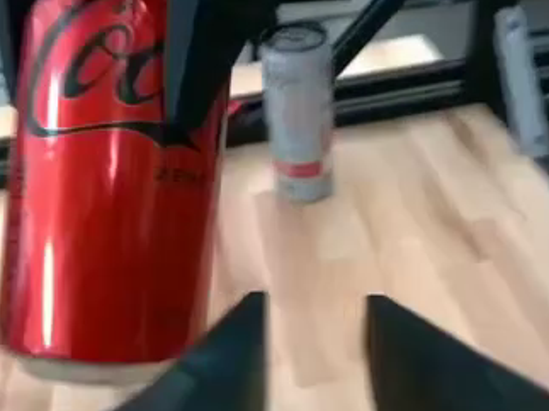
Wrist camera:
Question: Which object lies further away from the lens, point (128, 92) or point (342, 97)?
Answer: point (342, 97)

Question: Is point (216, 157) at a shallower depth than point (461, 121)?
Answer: yes

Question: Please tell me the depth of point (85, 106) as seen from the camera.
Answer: around 15.0 centimeters

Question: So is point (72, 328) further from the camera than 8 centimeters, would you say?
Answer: yes

